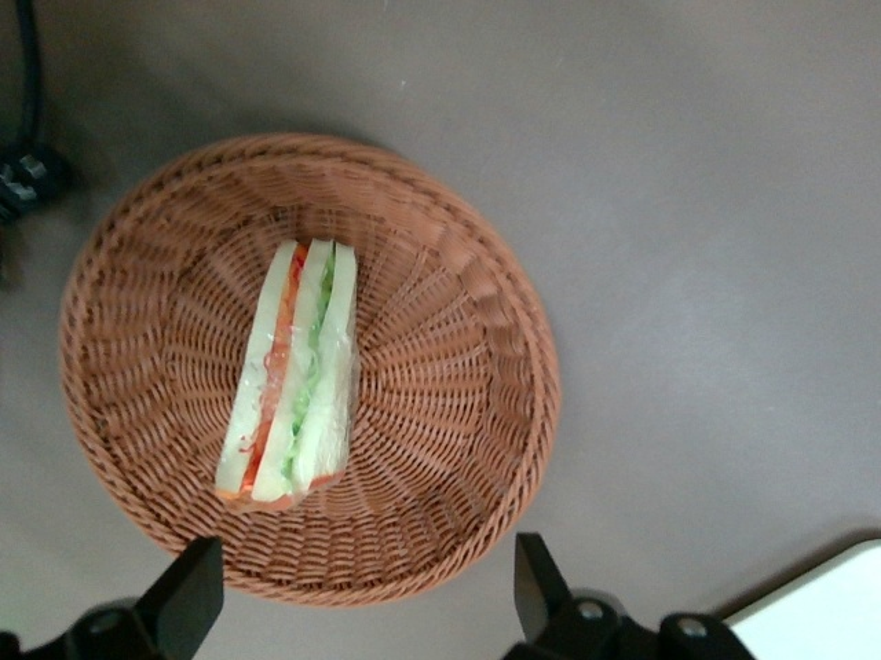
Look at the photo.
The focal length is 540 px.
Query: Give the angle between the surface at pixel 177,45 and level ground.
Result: ~0°
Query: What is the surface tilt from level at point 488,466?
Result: ~63°
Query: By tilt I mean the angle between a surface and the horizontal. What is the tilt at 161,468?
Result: ~62°
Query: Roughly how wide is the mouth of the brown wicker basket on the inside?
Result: ~10.6 inches
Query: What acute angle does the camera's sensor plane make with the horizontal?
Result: ~16°
